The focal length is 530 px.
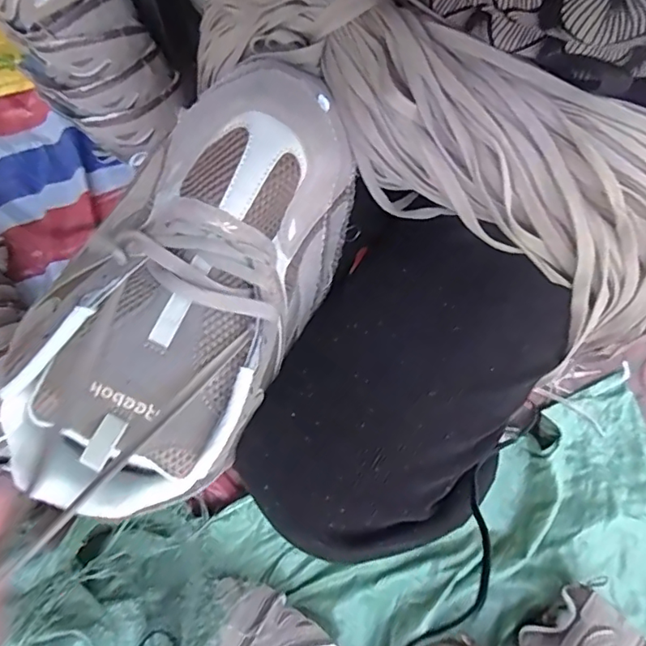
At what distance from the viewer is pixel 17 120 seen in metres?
0.806

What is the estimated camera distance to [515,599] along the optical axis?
68.8 cm

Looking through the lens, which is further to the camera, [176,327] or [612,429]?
[612,429]

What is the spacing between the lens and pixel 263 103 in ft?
0.875

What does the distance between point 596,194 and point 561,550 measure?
0.563 meters

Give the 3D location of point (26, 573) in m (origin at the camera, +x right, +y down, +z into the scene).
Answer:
(-0.304, 0.255, 0.546)

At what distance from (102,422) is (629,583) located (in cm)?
73.4

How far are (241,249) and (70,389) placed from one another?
0.106 metres

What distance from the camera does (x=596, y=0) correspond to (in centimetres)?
17.4

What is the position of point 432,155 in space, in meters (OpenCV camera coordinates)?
(0.059, -0.091, 0.283)

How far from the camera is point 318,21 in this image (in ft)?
0.939

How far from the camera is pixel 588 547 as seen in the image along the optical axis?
2.269 feet

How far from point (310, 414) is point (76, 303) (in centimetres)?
12.6

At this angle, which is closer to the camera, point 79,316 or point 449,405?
point 79,316

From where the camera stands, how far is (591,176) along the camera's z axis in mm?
272

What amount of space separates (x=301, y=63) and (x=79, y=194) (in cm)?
59.2

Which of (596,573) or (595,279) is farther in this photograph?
(596,573)

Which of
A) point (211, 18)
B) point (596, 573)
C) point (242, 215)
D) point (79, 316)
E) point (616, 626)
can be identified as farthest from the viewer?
point (596, 573)

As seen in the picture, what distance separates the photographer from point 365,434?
0.265 meters

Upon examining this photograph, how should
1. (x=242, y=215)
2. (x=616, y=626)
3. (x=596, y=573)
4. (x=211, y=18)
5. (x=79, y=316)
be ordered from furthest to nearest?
(x=596, y=573)
(x=616, y=626)
(x=211, y=18)
(x=242, y=215)
(x=79, y=316)

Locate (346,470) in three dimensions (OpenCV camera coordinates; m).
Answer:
(0.011, 0.071, 0.262)

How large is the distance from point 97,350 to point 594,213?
25.9cm

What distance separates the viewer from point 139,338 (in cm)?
24.9
